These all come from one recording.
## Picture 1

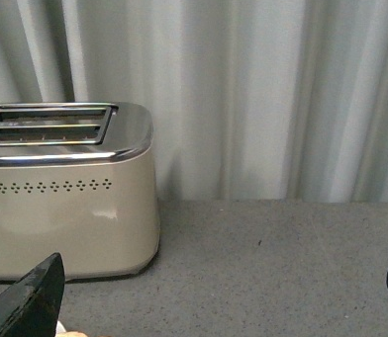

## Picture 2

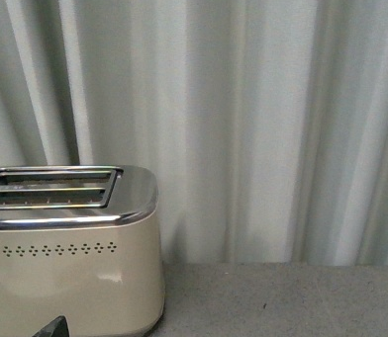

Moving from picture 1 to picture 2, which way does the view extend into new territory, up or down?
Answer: up
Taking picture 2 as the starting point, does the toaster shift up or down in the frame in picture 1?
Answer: up
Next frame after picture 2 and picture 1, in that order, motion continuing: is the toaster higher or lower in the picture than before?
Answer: higher
